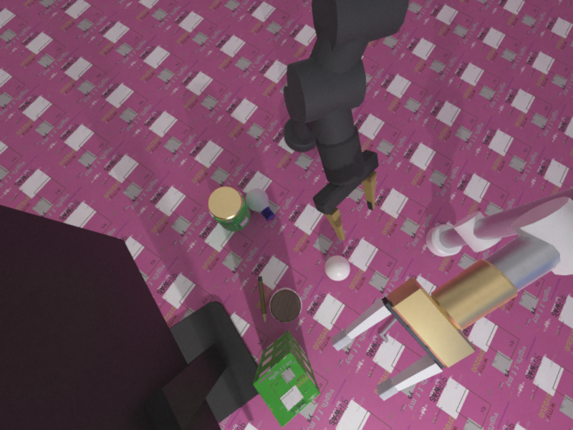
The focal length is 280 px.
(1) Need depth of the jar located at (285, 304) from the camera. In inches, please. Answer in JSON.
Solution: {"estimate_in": 20.2}
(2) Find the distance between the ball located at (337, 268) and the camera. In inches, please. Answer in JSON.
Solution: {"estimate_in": 23.7}
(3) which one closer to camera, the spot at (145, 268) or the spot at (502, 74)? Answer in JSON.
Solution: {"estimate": "spot at (145, 268)"}
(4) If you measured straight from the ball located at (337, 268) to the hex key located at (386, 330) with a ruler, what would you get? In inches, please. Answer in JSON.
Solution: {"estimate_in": 7.1}
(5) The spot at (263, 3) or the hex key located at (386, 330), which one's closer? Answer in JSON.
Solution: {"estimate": "hex key located at (386, 330)"}
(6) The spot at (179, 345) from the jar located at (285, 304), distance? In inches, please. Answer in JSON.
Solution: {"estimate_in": 10.9}
